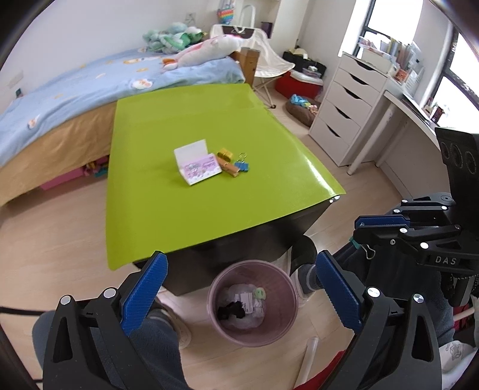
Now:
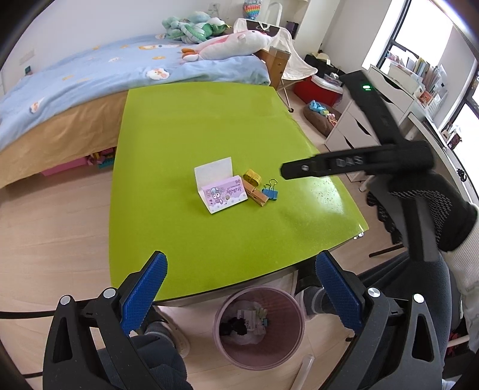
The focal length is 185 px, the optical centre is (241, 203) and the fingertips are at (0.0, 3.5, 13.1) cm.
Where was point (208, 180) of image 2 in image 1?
[187, 159]
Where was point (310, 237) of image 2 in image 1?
[282, 199]
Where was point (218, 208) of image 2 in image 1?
[195, 180]
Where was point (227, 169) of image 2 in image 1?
[202, 150]
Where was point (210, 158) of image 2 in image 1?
[187, 142]
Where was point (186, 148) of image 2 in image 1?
[169, 139]
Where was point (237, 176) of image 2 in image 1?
[211, 154]
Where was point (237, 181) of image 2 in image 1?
[211, 157]
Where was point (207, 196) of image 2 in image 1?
[185, 171]
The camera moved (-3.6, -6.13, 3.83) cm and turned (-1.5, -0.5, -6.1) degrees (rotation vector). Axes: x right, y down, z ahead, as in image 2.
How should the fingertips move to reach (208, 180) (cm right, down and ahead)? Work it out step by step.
Same point in image 1: (187, 159)
Lens distortion: too large to triangulate
Estimated depth ~ 27.1 cm
Right of the camera = (x - centre x) * depth / focal length = (208 - 241) * 27.1 / 185 = -4.8 cm
Down from the camera = (y - centre y) * depth / focal length = (180 - 203) * 27.1 / 185 = -3.4 cm
Offset = (right, down, depth) - fingertips = (-4.8, -3.4, 27.1) - (0.0, 3.5, 13.1) = (-4.8, -6.9, 14.0) cm
Would closing now pinch that exact spot? no
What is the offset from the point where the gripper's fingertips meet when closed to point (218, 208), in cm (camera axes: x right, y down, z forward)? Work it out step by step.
Same point in image 1: (195, 180)
Lens distortion: small
With the camera's turn undone = (195, 180) rotated by (1.5, 0.5, 6.1) degrees = (199, 170)
Parallax in y = 170 - 208 = -38 px
Pixels from centre = 170 - 203 = -33 px
Depth = (focal length * move down - pixels from centre * move ahead) / parallax = (185 * (-6.13) - (-33) * 3.83) / (-38) = (-1134.05 - (-126.39)) / (-38) = -1007.66 / (-38) = 26.5 cm
Right of the camera ~ -3.4 cm
Down from the camera ~ 0.8 cm
Offset = (right, down, depth) - fingertips = (-3.4, 0.8, 26.5) - (0.0, 3.5, 13.1) = (-3.4, -2.7, 13.4) cm
Would closing now pinch that exact spot? no
